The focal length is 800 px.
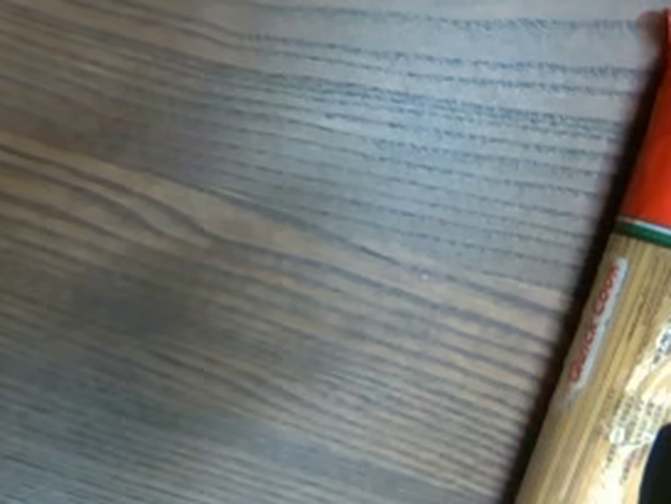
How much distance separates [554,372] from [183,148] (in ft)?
0.468

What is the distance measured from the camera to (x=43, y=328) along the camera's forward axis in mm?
256

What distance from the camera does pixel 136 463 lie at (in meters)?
0.268

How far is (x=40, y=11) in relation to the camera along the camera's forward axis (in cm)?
24.1

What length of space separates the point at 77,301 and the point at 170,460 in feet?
0.205

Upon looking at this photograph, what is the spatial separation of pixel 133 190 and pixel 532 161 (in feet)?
0.425

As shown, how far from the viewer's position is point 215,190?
0.257 m

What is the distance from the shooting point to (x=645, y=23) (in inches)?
10.56

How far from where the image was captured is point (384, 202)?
26.6 centimetres

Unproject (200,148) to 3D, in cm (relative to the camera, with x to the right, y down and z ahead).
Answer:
(-4.4, -3.3, 25.5)

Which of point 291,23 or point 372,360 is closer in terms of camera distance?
point 291,23

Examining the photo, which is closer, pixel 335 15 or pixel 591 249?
pixel 335 15

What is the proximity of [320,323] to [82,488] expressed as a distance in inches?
3.86

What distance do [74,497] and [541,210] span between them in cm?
18.2

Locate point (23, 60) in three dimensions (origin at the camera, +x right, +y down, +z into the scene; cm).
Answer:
(-10.0, -6.2, 24.2)

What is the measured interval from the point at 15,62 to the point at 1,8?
0.018 metres

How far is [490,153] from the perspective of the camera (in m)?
0.268

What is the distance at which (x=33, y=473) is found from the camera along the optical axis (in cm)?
26.3

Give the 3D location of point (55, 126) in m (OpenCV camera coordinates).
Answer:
(-0.091, -0.040, 0.247)

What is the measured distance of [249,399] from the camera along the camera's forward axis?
269 mm
